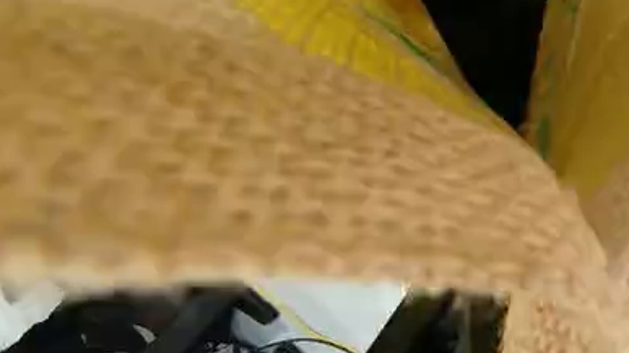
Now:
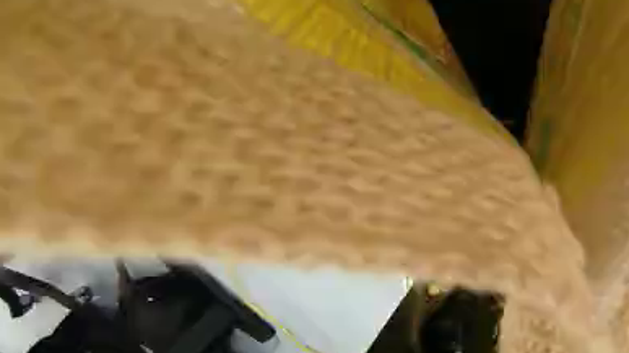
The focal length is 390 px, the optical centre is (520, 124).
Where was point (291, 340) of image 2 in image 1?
[295, 322]
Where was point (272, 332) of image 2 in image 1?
[275, 314]
